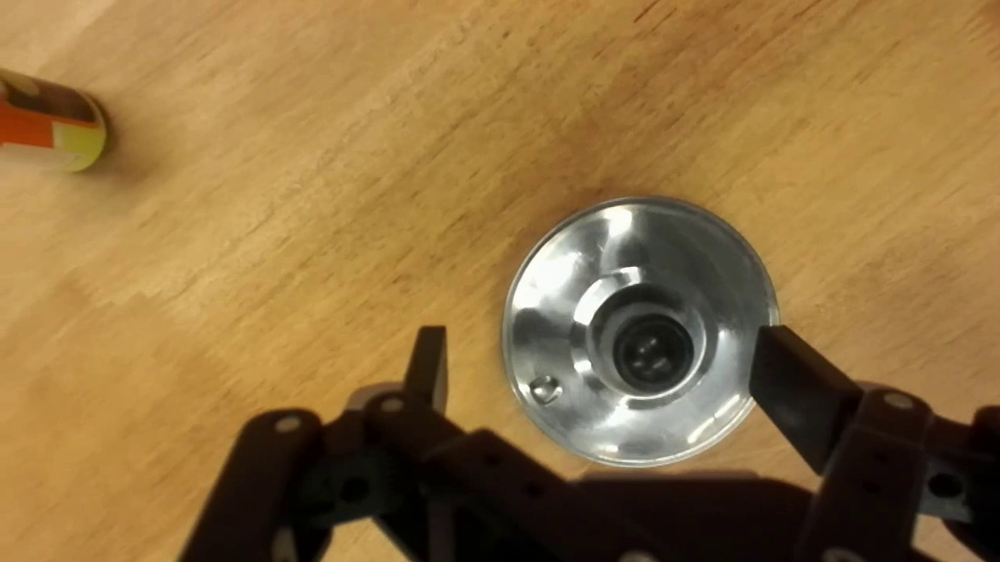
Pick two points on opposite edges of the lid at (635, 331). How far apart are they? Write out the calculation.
Real size ≈ 9.5 cm
Endpoints: (597, 460), (675, 200)
Apparent size = sqrt((675 - 597)^2 + (460 - 200)^2) = 271 px
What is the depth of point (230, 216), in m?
0.20
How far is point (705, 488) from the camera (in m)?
0.09
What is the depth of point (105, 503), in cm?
21.8
